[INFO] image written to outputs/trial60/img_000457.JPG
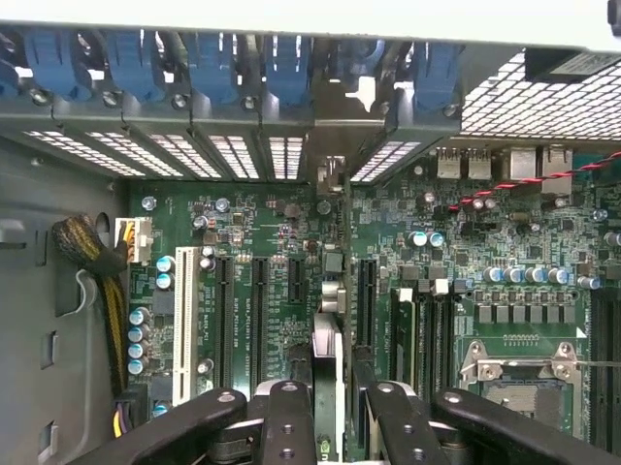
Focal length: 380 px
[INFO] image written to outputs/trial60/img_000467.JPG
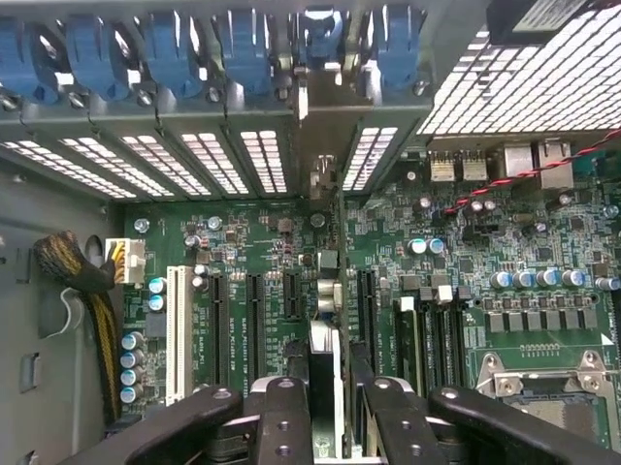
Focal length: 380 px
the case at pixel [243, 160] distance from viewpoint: 0.153 m
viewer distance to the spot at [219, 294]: 0.205 m
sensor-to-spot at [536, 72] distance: 0.132 m
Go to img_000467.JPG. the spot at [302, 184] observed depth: 0.195 m
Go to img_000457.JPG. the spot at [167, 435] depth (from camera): 0.081 m
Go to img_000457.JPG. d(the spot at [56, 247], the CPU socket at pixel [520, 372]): 0.254 m
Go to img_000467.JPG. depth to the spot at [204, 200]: 0.218 m
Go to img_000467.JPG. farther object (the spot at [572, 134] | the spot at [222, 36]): the spot at [572, 134]
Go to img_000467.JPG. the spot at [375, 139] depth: 0.137 m
